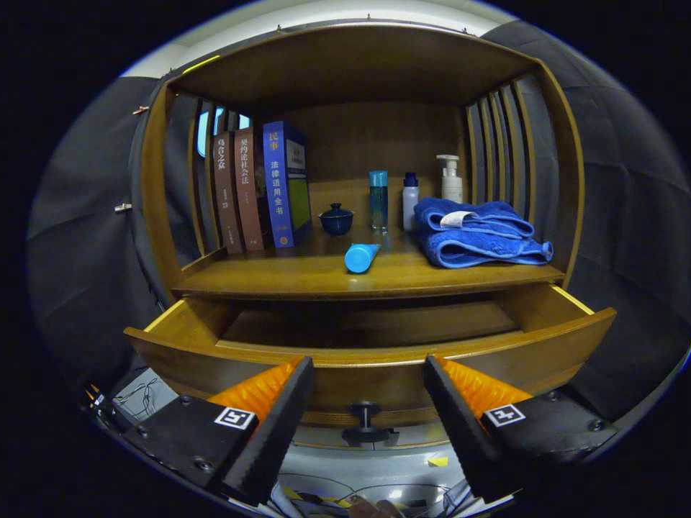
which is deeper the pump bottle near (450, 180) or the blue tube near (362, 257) The pump bottle.
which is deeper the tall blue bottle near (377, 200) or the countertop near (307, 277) The tall blue bottle.
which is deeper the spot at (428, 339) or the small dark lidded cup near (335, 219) The small dark lidded cup near (335, 219).
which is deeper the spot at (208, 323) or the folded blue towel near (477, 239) The spot at (208, 323).
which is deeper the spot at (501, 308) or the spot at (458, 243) The spot at (501, 308).
